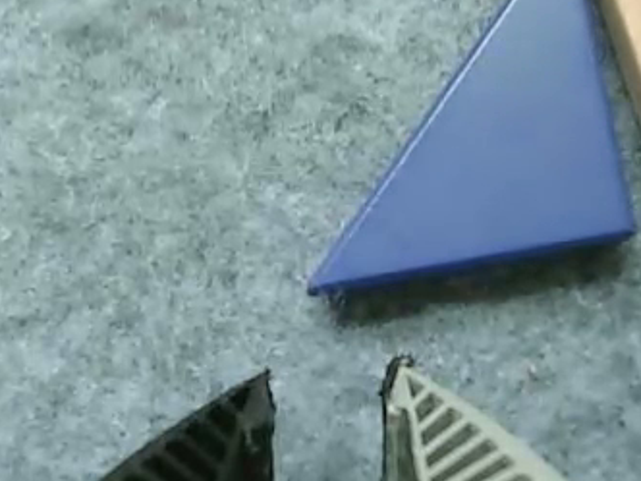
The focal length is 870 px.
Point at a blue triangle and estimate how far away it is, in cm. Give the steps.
Position in the image: (506, 174)
Opposite edges: (432, 105), (621, 239)
Span in pixels = sqrt((621 - 432)^2 + (239 - 105)^2) = 232 px
True span ≈ 3.3 cm
Depth = focal length * true span / span in pixels = 870 * 3.3 / 232 = 12.4 cm
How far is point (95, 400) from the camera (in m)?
0.14
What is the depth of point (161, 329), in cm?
14.1
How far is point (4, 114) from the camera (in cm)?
14.7
